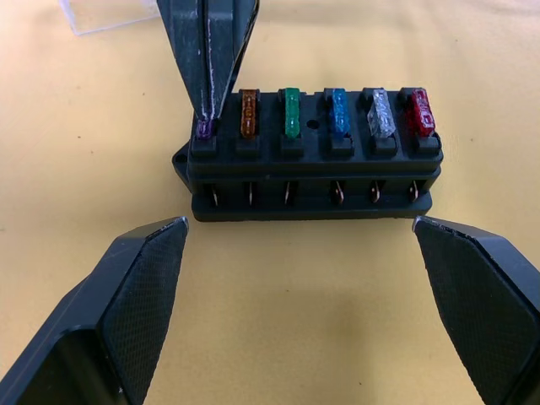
measured depth of the amber fuse @ <250, 112>: 0.117 m
the green fuse @ <291, 110> observed depth: 0.118 m
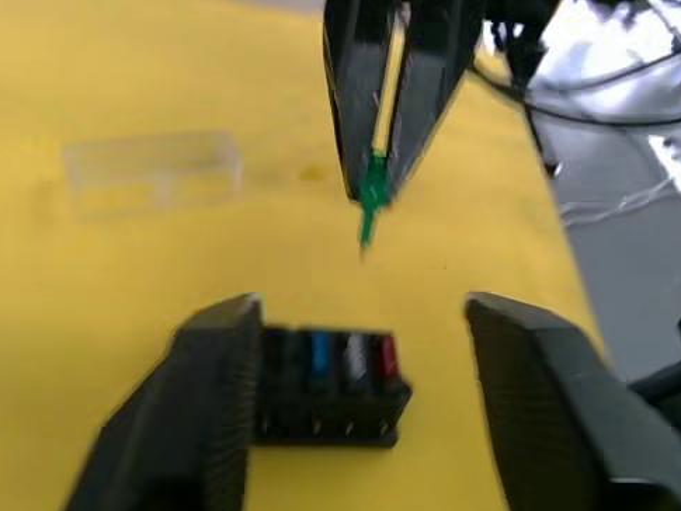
measured depth of the spot at <347, 89>: 0.106 m
the spot at <233, 330> observed depth: 0.077 m
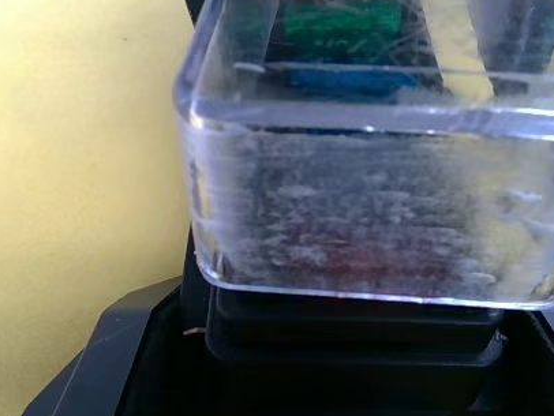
measured depth of the fuse box @ <348, 373>: 0.067 m
the spot at <288, 303> observed depth: 0.063 m
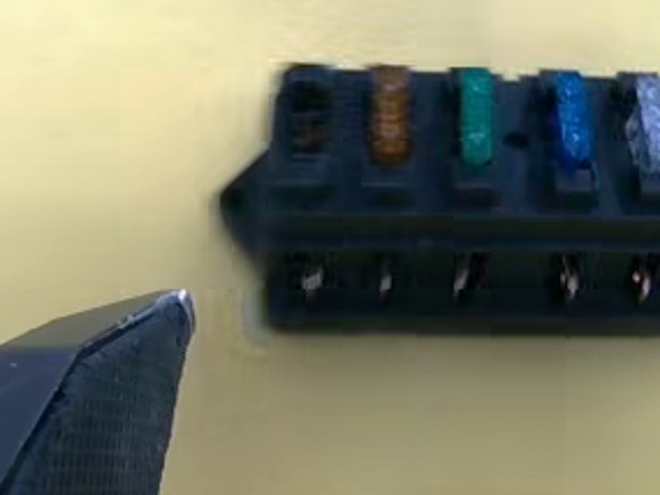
measured depth of the spot at <292, 269>: 0.166 m
the spot at <640, 144> observed depth: 0.160 m
